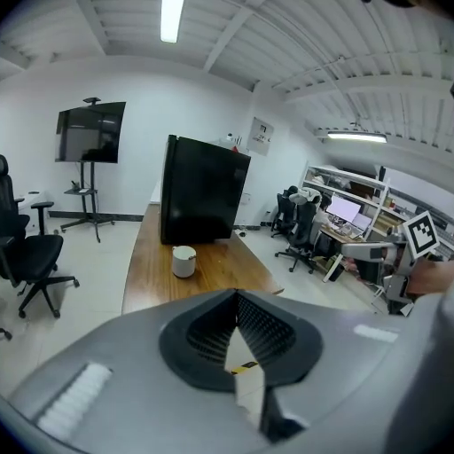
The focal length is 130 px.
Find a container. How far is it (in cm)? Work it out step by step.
Location: (184, 261)
Edges: (172, 262), (195, 262)
Size in pixels = 195 − 172 = 23 px
Real size ≈ 8.0 cm
Depth = focal length × real size ÷ size in pixels = 130 × 8.0 ÷ 23 = 45.2 cm
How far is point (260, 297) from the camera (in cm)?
9.1
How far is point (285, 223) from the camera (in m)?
2.677
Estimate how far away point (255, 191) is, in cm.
261.4
